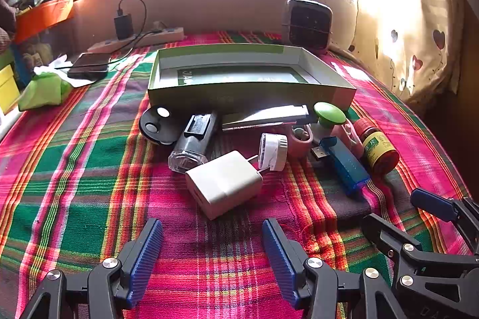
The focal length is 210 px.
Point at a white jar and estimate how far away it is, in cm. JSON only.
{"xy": [274, 152], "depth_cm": 13.9}
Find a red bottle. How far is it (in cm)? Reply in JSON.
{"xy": [377, 152], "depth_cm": 13.8}
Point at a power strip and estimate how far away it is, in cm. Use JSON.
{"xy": [145, 41], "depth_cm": 41.8}
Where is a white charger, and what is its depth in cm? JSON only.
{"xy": [224, 183], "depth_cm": 12.4}
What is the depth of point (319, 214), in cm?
12.6
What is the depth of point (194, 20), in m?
0.494
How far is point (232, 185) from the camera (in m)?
0.123
